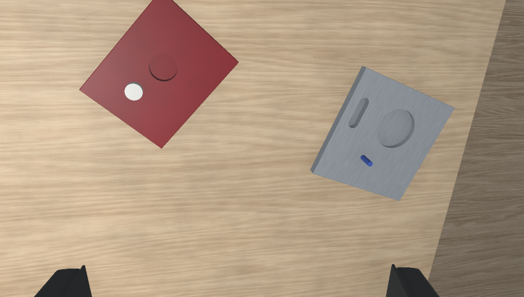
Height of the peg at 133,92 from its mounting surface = 0.007 m
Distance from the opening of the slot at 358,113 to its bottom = 0.008 m
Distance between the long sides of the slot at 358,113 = 0.012 m
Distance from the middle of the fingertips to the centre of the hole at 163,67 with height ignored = 0.027 m
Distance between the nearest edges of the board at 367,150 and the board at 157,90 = 0.126 m
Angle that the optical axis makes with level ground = 64°
